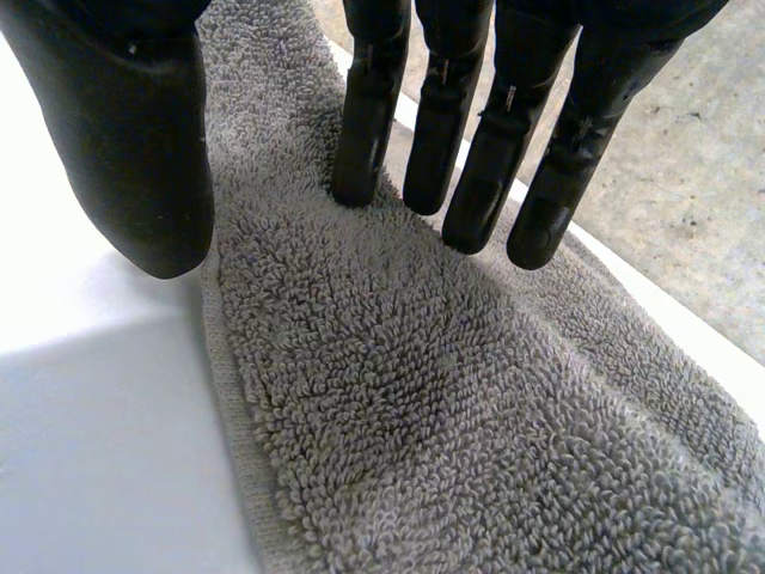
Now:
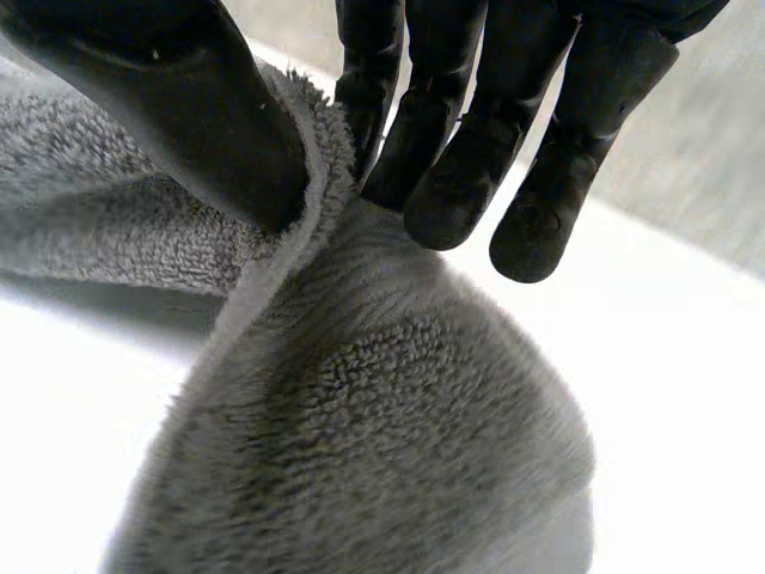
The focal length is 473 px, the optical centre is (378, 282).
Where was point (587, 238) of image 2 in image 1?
[762, 411]
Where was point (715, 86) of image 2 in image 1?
out of view
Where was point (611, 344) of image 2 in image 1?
out of view
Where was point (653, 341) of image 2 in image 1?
out of view
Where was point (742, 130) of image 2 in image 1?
out of view
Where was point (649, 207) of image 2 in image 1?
out of view
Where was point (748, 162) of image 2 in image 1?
out of view
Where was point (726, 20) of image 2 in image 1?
out of view
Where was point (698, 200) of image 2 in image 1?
out of view
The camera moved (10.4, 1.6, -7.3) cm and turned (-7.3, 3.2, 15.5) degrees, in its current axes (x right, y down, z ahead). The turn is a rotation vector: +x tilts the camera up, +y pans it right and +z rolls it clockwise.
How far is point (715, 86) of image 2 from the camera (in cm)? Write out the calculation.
In image 1: out of view, so can't triangulate
Depth ≈ 51.4 cm
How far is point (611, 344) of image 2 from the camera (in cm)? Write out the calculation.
In image 1: out of view, so can't triangulate
Depth ≈ 40.2 cm
